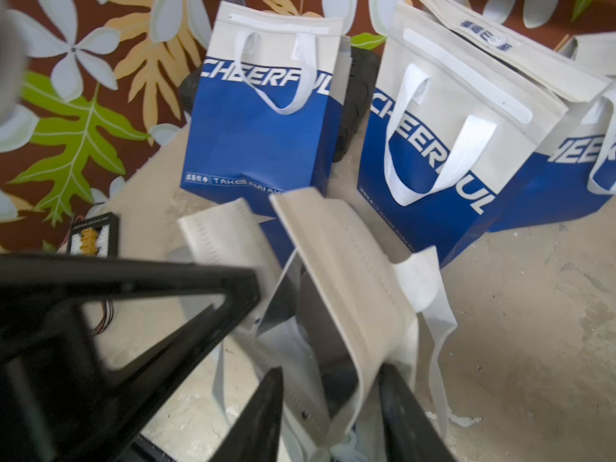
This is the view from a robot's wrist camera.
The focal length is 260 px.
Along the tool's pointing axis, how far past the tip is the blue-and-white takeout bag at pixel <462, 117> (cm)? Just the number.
21.3

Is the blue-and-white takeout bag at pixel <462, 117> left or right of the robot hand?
right

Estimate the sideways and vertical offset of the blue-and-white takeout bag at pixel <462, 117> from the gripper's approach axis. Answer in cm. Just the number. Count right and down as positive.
12.7, -6.8

